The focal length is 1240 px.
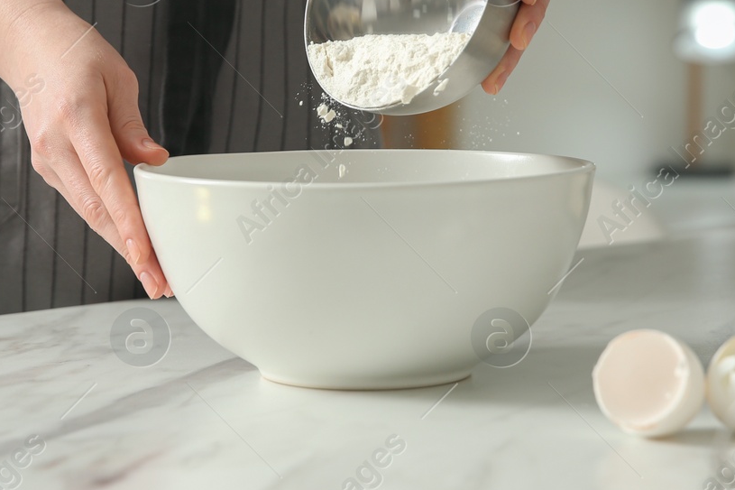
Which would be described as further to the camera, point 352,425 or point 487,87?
point 487,87

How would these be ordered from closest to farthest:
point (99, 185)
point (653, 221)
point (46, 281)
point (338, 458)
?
point (338, 458)
point (99, 185)
point (46, 281)
point (653, 221)

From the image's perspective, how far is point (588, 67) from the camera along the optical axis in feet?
9.74

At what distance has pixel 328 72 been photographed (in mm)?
738

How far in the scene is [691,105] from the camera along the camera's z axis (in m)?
3.14

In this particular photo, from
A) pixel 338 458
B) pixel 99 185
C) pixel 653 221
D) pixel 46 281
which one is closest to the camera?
pixel 338 458

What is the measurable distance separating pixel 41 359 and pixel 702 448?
331mm

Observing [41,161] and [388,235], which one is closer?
[388,235]

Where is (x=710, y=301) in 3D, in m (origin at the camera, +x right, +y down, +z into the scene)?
(0.21, 0.03, 0.77)

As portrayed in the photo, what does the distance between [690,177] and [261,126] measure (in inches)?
87.3

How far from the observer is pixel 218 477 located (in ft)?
1.50

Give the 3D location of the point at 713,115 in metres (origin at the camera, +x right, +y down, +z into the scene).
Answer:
(0.88, -0.33, 3.17)

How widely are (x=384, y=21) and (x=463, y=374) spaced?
25 centimetres

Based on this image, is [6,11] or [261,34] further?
[261,34]

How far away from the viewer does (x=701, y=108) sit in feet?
10.3

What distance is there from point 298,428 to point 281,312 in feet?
0.18

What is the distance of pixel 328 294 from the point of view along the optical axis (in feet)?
1.77

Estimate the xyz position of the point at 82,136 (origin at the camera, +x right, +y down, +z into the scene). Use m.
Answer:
(-0.15, -0.06, 0.66)

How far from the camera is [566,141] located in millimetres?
2933

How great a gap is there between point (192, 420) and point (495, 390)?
0.14 m

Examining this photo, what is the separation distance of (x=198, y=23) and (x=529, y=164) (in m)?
0.36

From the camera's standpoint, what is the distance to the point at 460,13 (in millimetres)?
718

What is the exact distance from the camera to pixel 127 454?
1.59 ft
